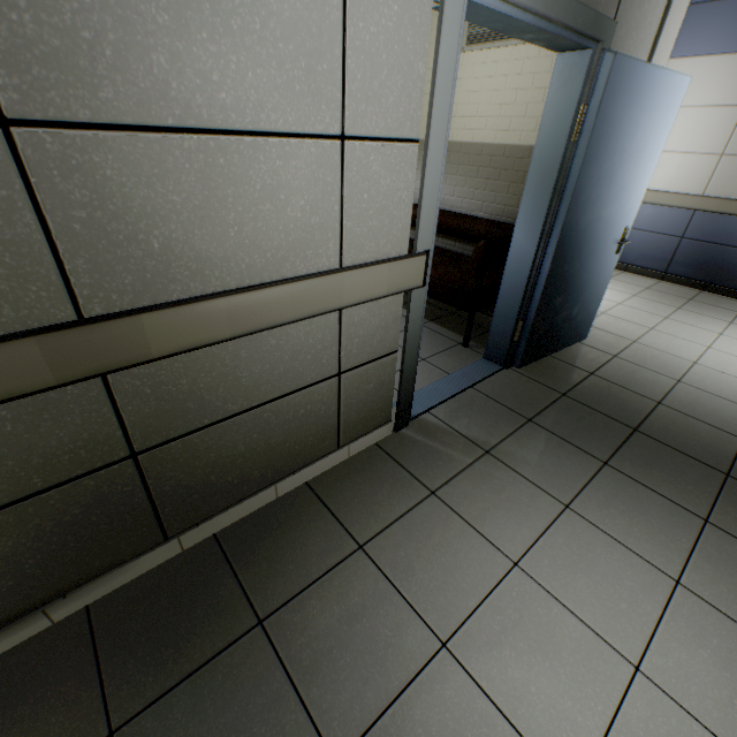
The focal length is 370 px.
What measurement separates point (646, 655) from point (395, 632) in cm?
95

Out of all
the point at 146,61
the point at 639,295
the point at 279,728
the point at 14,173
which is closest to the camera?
the point at 14,173

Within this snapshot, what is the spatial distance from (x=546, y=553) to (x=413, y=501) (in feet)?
2.14

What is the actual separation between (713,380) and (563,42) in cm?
288

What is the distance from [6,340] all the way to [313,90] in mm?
1131

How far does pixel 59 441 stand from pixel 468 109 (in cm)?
407

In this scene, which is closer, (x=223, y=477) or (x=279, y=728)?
(x=279, y=728)

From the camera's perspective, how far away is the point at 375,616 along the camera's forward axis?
4.81ft

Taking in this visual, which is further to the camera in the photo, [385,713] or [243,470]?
[243,470]

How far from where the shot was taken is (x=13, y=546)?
1.20m

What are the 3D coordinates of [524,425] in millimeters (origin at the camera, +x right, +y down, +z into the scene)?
(1059, 387, 2502)

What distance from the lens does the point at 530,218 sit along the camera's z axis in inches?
99.5

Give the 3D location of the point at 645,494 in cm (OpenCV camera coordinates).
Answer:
(154, 70, 205)

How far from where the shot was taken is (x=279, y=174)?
1228 mm

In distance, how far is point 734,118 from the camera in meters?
4.42

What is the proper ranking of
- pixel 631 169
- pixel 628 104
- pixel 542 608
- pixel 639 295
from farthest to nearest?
pixel 639 295 > pixel 631 169 > pixel 628 104 > pixel 542 608

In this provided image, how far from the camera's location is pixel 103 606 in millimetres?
1454

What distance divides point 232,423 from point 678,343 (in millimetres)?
4268

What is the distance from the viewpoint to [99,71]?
33.9 inches

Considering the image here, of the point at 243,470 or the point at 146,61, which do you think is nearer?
the point at 146,61

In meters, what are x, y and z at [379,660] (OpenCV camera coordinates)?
(0.04, 1.07, 1.34)

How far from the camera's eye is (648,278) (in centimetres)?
552

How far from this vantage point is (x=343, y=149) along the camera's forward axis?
1.33m
